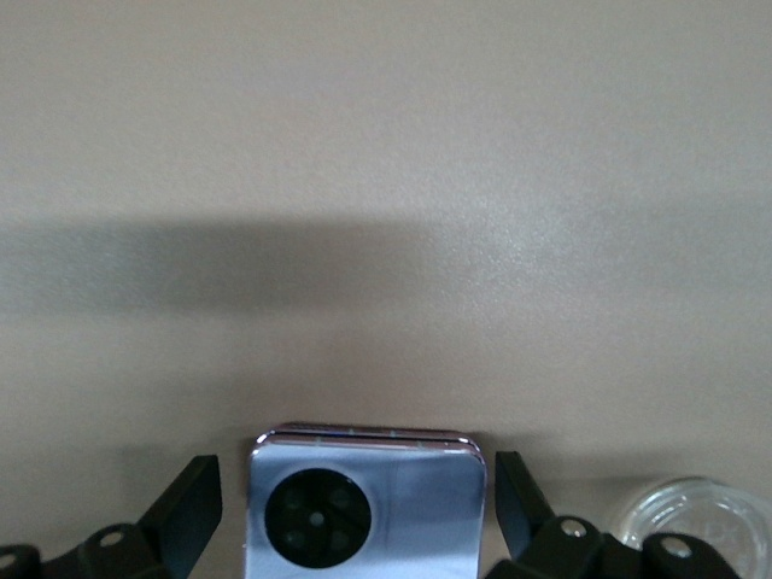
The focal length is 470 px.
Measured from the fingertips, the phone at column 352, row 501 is 1.9 centimeters away.
